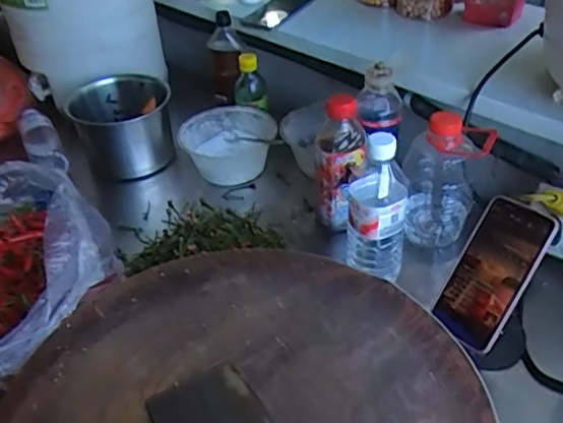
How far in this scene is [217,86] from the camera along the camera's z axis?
47.76 inches

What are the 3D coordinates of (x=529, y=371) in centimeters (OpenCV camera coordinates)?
(28.6, 18.4, 67.3)

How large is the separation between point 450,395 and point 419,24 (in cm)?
76.0

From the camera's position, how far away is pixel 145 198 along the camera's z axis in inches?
37.78

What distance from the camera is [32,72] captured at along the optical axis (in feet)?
3.59

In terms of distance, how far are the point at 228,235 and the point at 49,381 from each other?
0.34 metres

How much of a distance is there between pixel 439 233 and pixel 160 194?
45.3cm

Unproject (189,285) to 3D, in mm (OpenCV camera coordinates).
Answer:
(-109, 87, 693)

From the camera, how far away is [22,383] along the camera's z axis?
586 mm

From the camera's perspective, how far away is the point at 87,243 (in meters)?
0.69

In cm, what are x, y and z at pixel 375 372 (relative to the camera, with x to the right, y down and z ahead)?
(9.5, 16.3, 59.1)

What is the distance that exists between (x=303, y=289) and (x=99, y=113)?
59.6cm

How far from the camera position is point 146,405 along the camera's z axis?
0.57 metres

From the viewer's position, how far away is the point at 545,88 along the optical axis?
2.650 ft

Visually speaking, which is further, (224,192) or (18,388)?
(224,192)

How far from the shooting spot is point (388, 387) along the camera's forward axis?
0.57 meters

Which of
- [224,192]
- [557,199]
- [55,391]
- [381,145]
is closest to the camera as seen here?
[55,391]

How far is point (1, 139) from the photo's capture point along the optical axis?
1.04m

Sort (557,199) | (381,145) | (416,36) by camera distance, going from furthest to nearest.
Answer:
(416,36) → (557,199) → (381,145)

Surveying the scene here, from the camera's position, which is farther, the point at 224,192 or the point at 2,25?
the point at 2,25

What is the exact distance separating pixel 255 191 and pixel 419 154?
0.930 feet

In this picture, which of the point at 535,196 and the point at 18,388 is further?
the point at 535,196

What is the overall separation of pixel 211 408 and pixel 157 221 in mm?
414
